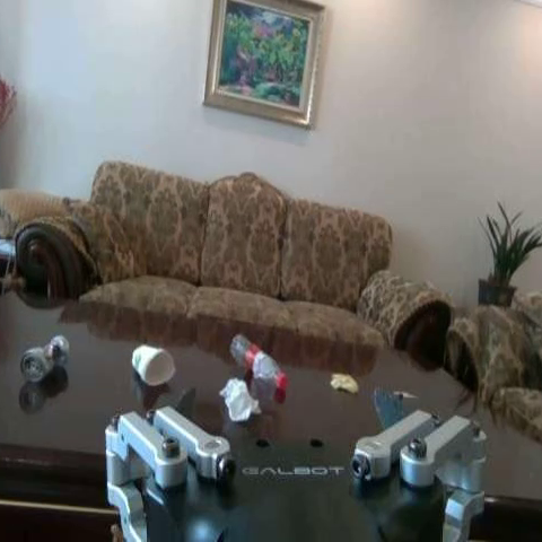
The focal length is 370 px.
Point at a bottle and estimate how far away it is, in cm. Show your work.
Location: (250, 356)
Edges: (231, 342), (286, 386)
Span in pixels = √((286 - 231)² + (386 - 342)²) = 70 px
Physical span ≈ 20.4 cm
Distance from the camera = focal length · physical span / span in pixels = 370 · 20.4 / 70 = 107.8 cm
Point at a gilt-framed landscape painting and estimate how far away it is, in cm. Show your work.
Location: (264, 40)
Edges: (208, 54), (317, 65)
Span in pixels = √((317 - 208)² + (65 - 54)²) = 110 px
Physical span ≈ 80.6 cm
Distance from the camera = focal length · physical span / span in pixels = 370 · 80.6 / 110 = 271.1 cm
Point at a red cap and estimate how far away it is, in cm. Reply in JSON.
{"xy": [282, 381], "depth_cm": 103.4}
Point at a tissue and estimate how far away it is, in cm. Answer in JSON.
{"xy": [242, 405], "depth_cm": 84.6}
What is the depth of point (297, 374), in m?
1.154
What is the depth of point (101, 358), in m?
1.018
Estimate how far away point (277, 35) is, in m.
2.691
